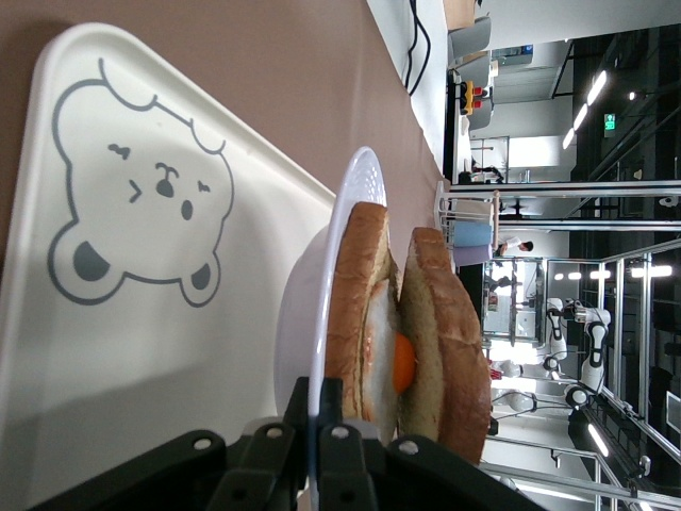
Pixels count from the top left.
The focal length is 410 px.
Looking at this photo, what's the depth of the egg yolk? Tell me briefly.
It's 8.0 inches away.
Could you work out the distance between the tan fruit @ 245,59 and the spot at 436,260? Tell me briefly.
I don't see a tan fruit.
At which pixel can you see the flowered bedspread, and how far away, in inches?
The camera can't see the flowered bedspread from here.
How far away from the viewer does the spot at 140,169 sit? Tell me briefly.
7.5 inches from the camera.
